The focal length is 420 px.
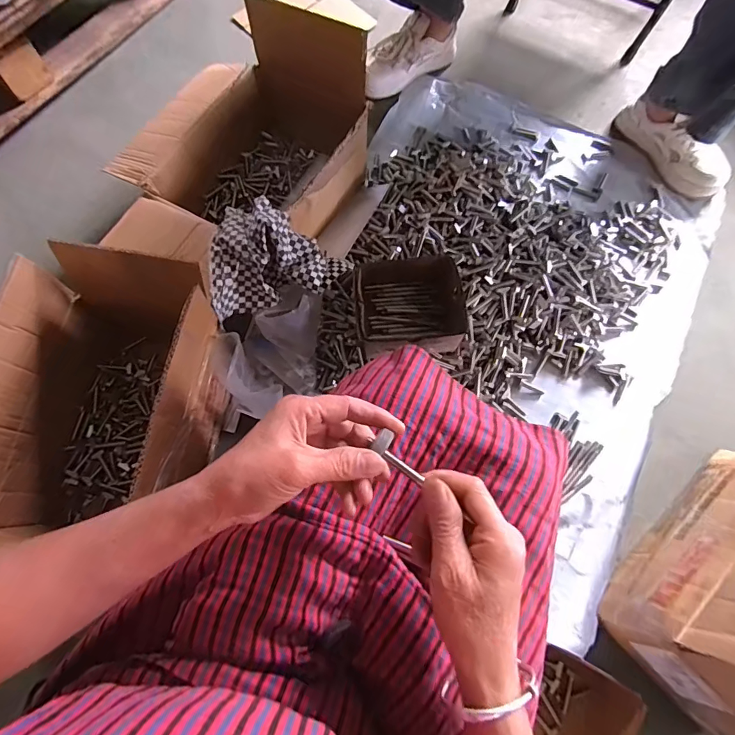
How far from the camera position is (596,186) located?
3.054ft

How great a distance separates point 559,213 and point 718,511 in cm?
56.9

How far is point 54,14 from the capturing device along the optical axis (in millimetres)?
852

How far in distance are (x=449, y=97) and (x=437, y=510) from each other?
3.293 ft

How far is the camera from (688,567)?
0.61 metres

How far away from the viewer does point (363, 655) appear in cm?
34.3

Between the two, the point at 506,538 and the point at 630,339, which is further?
the point at 630,339

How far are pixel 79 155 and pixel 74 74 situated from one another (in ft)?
0.73

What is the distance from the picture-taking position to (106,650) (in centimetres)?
32.6

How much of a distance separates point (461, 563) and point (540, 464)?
0.493 ft

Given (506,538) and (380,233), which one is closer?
(506,538)

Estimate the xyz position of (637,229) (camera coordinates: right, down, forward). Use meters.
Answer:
(0.537, -0.282, 0.899)

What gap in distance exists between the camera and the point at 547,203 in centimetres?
88.5

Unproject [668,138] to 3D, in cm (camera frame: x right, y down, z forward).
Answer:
(59.5, -46.2, 88.7)

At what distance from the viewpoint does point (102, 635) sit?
1.076 feet

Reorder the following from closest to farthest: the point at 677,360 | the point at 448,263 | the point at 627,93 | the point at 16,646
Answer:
the point at 16,646
the point at 448,263
the point at 677,360
the point at 627,93

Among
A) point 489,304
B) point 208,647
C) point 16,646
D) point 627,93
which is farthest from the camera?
point 627,93

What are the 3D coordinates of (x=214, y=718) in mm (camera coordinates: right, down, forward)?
(-81, 182, 222)

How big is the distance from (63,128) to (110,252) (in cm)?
59.8

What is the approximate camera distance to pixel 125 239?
0.63m

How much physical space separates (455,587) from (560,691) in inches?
21.80

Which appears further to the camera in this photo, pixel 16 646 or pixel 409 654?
pixel 409 654

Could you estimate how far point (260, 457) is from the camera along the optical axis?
26.3 cm
